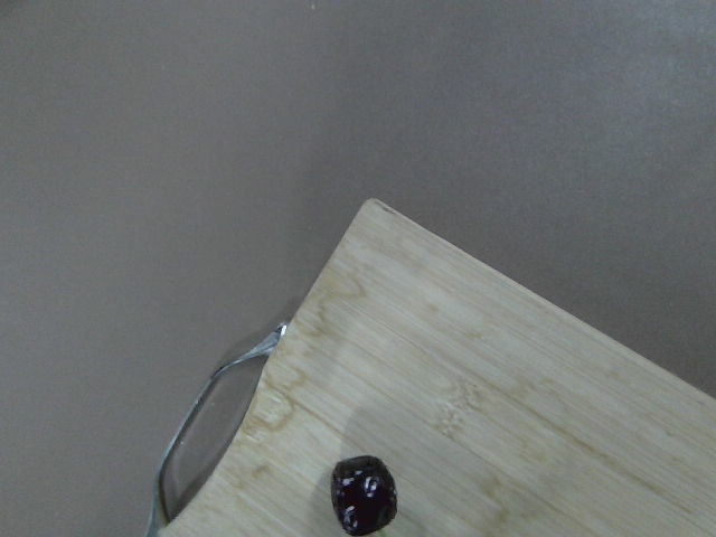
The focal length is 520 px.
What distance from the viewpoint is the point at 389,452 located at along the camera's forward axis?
7.74 inches

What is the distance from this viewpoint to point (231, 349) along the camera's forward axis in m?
0.224

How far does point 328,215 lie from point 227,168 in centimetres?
5.1

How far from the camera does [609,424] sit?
0.188 meters

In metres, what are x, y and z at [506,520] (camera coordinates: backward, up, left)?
(-0.190, -0.093, -0.054)

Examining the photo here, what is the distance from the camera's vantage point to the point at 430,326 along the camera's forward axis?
0.649ft

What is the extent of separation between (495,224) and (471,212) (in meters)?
0.011

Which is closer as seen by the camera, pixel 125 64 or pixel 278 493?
pixel 278 493

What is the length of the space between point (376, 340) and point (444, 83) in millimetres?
111

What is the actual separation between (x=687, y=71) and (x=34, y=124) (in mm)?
287

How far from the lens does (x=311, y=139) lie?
0.735 ft

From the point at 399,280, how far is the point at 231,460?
0.099 m

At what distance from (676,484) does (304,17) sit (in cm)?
23.6

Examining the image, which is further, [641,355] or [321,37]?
[321,37]

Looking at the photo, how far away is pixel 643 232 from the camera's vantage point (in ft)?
0.666

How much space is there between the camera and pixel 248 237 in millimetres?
226

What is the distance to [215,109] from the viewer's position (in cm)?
23.2

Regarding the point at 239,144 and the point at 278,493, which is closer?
the point at 278,493

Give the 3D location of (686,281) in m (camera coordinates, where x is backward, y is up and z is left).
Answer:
(-0.200, -0.006, -0.126)

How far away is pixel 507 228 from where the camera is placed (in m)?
0.210

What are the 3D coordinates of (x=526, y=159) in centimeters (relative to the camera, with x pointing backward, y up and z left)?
(-21.1, 4.4, -6.8)
